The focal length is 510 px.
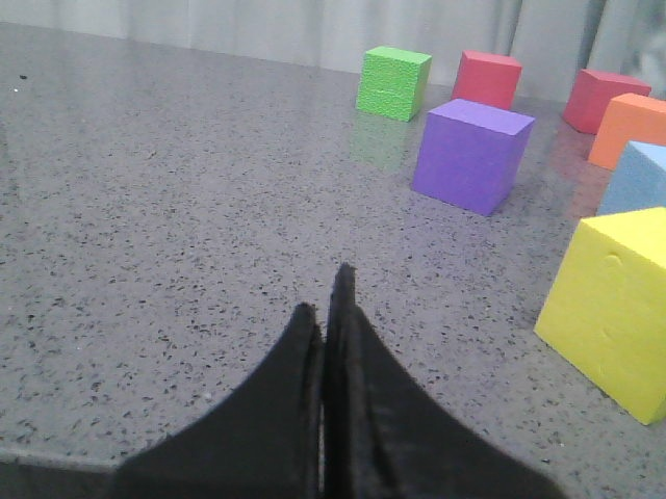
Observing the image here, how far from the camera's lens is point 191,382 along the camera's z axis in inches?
7.49

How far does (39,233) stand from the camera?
0.866ft

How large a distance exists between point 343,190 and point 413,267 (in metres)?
0.099

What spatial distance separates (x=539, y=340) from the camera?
239 millimetres

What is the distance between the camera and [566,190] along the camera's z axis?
0.419m

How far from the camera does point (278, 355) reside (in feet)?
0.295

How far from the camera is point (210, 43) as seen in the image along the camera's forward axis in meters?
0.709

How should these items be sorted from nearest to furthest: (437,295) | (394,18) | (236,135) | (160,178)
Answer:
(437,295) → (160,178) → (236,135) → (394,18)

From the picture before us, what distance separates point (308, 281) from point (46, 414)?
125mm

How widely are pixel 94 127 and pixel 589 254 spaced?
1.189ft

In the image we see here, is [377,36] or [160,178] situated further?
[377,36]

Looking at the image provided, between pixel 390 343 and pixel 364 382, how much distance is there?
14.8cm

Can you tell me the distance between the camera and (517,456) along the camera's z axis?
180 millimetres

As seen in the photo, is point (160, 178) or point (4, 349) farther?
point (160, 178)

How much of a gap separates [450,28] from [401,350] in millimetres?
588

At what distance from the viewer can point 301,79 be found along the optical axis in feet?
2.111

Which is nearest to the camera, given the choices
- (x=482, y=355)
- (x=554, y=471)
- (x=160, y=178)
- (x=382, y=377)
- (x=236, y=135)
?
(x=382, y=377)

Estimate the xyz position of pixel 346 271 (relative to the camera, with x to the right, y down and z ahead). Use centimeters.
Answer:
(0.3, 1.1, 12.3)

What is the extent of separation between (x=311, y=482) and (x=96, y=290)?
0.619ft

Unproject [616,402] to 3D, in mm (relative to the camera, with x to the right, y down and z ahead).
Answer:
(115, 72, 210)

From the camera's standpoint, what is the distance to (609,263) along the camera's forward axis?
207mm

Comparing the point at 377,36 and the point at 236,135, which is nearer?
the point at 236,135

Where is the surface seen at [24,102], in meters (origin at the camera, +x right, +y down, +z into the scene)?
(-0.261, -0.105, 0.434)
